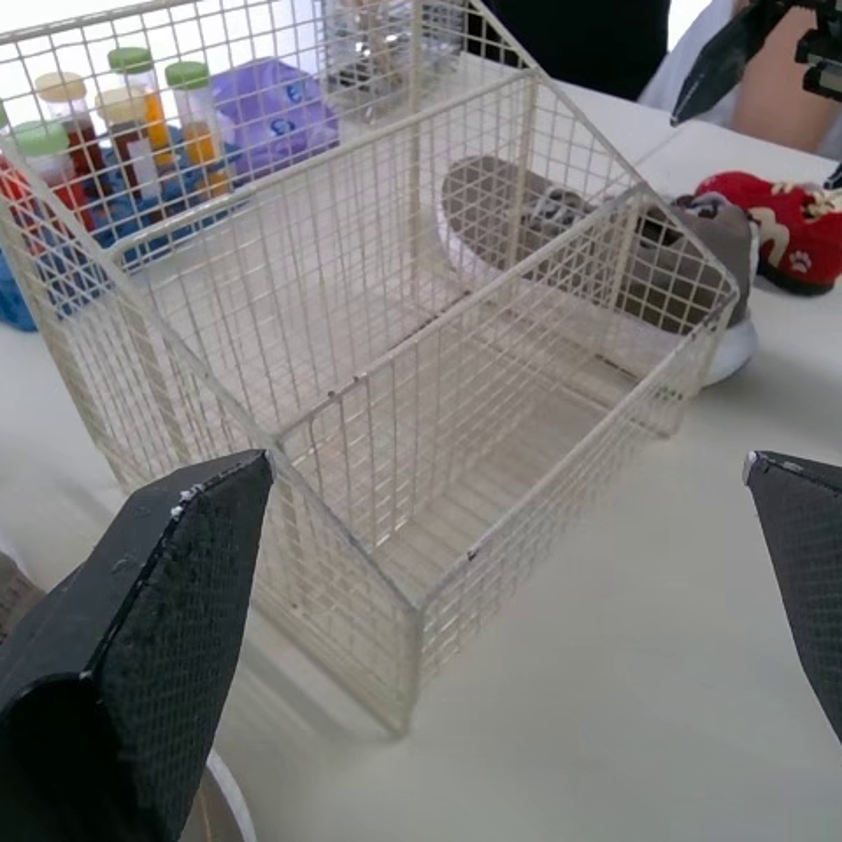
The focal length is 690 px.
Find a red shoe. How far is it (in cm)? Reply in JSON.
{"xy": [809, 223], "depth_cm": 51.4}
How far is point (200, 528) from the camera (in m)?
0.074
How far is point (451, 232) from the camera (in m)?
0.451
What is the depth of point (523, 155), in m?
0.389
